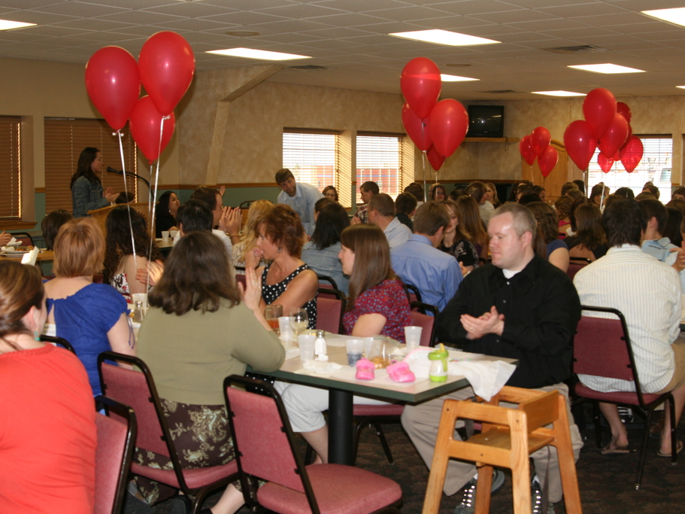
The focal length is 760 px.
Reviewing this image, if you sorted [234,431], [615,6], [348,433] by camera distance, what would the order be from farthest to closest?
[615,6] > [348,433] > [234,431]

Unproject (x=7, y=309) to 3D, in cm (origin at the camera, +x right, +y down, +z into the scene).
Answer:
(-86, 14, 195)

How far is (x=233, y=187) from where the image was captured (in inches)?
452

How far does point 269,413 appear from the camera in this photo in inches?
89.9

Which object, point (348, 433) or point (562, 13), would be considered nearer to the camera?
point (348, 433)

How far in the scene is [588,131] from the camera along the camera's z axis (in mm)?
8688

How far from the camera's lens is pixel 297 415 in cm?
321

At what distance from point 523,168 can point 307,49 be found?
8256 mm

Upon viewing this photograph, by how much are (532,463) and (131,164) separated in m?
8.48

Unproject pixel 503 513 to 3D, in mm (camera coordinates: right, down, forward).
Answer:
(716, 1141, 3373)

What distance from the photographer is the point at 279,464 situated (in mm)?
2356

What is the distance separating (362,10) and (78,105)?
16.2ft

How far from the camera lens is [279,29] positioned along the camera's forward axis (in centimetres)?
726

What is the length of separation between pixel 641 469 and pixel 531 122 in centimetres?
1266

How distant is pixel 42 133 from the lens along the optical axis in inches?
371

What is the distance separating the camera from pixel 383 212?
6.26 meters

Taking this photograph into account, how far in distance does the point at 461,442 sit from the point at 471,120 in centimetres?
1338

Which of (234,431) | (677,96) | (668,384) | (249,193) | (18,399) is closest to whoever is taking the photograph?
(18,399)

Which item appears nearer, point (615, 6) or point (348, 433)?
point (348, 433)

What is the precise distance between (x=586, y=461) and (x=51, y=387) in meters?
3.04

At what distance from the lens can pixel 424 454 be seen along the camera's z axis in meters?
3.19

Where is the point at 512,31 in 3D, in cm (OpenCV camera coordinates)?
(168, -222, 748)

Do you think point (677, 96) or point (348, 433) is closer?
point (348, 433)
